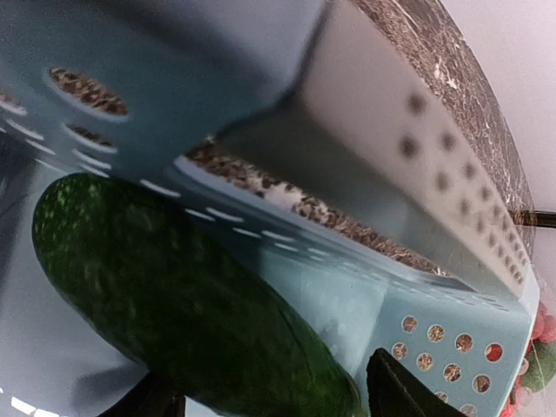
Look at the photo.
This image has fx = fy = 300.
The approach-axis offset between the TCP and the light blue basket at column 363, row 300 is 49mm.
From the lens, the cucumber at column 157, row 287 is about 66mm away.
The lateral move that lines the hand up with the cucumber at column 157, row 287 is 29mm left.
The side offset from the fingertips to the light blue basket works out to 45mm right.
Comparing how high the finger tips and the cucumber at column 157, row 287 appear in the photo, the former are lower.
